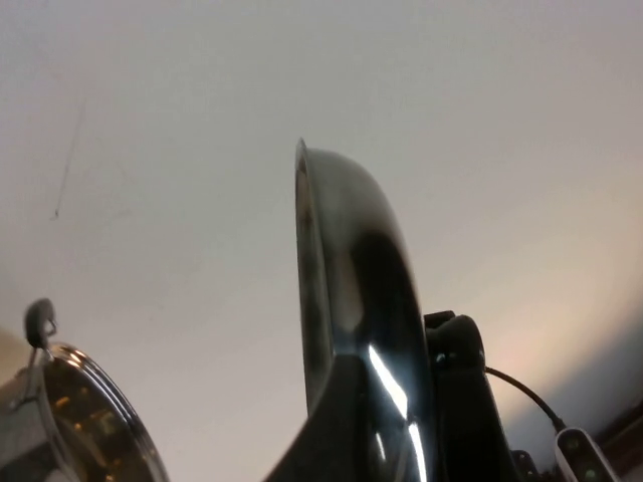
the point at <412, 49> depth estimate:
56.0 cm
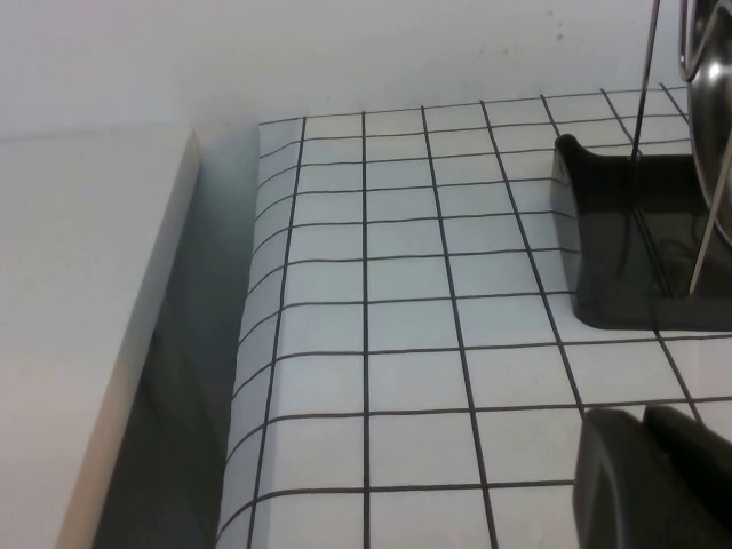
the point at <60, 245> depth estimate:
44.3 cm
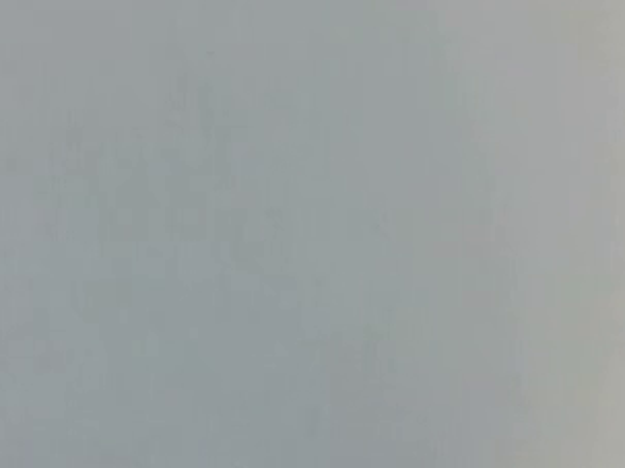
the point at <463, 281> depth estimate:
61.0 cm
